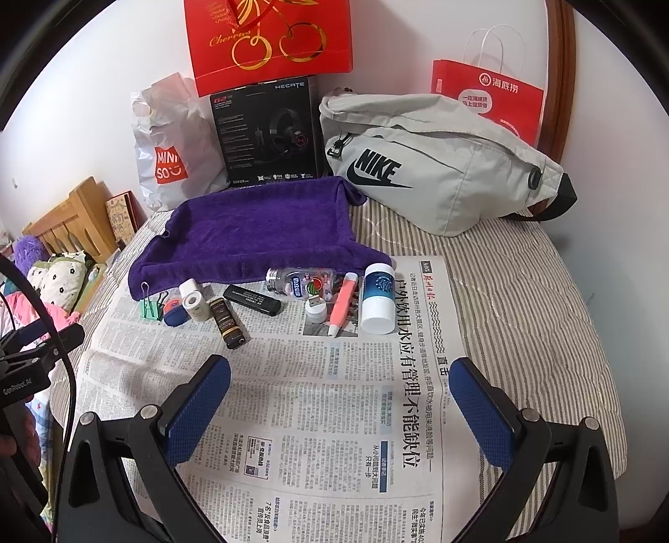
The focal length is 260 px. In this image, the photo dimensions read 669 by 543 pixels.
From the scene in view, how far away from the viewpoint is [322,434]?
20.0 cm

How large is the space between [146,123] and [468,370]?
573 millimetres

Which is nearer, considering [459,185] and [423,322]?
[423,322]

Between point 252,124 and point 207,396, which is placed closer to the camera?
point 207,396

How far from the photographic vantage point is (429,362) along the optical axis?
9.52 inches

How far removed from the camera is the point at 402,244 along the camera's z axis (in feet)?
1.22

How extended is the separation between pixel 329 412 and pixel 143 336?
0.28m

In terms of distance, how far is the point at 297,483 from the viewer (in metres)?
0.17

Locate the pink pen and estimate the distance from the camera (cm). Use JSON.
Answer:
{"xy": [342, 303], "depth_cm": 28.9}

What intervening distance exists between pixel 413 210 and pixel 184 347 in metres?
0.38

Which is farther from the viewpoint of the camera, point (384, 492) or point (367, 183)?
point (367, 183)

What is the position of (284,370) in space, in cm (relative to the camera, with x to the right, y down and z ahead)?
(-5.7, 8.8, 24.6)

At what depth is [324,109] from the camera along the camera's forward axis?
0.38 m

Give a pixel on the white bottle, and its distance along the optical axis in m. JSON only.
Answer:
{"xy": [377, 299], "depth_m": 0.262}

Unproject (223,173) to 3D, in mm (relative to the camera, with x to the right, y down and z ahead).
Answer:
(-273, -259, 516)

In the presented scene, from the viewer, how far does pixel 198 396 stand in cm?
7.6

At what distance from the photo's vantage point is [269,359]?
0.26m

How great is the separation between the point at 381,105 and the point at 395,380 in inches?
15.96

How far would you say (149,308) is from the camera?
0.969 feet
